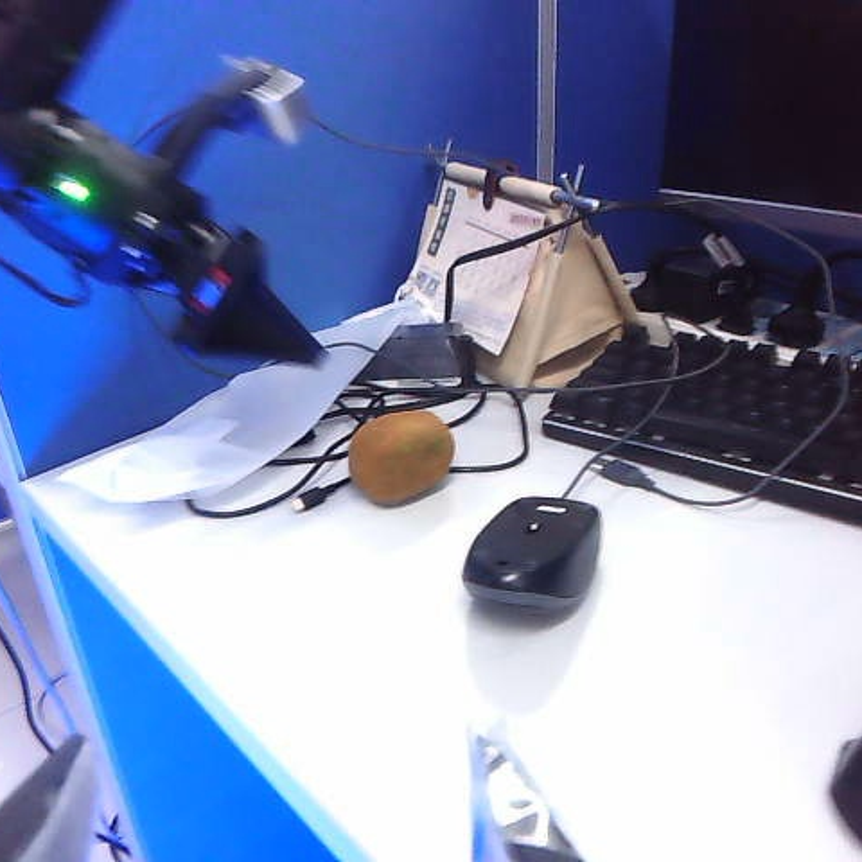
(1) how far do I still have to push forward to be even with the black mouse seen at (530,561)
[1] 9.7 in
[2] 22.6 in
[3] 14.8 in
Solution: [1]
(2) How much more forward travel do the fingers need to be level with the kiwi?
[1] 14.3 in
[2] 9.7 in
[3] 6.6 in
[4] 4.5 in
Solution: [1]
(3) Could you work out how far sideways the hand has to go to line up with the black mouse seen at (530,561)?
[1] left: 3.5 in
[2] right: 3.5 in
Solution: [2]
(4) Left or right of the claw is the kiwi?
[1] left
[2] right
Solution: [2]
